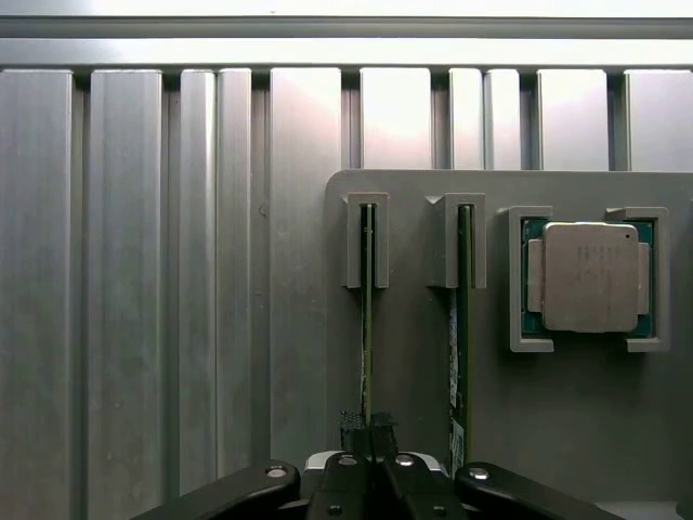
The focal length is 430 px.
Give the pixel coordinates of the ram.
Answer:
[367, 325]

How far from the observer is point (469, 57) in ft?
0.623

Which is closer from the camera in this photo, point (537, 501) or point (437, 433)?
point (537, 501)

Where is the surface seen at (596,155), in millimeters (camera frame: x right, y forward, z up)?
(112, 188, 49)

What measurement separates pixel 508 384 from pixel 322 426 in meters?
0.081

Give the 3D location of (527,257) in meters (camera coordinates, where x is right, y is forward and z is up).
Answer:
(0.072, 0.169, 0.003)

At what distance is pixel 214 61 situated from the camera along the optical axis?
188 millimetres

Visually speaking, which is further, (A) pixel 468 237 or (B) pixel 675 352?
(B) pixel 675 352

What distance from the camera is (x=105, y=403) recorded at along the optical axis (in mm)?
183

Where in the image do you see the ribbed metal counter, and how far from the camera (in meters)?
(130,282), 0.185 meters

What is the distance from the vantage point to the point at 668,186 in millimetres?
183

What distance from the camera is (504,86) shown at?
19.0cm

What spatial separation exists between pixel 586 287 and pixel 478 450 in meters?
0.080

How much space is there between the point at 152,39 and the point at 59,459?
189 mm

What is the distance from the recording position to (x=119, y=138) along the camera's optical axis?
18.7 cm

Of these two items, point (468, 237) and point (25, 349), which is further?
point (25, 349)

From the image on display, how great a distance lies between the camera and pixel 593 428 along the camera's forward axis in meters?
0.179

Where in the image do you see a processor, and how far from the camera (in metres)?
(589, 277), 0.166 metres

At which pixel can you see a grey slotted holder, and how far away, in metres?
(410,368), 0.178 metres

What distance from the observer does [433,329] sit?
0.586 feet
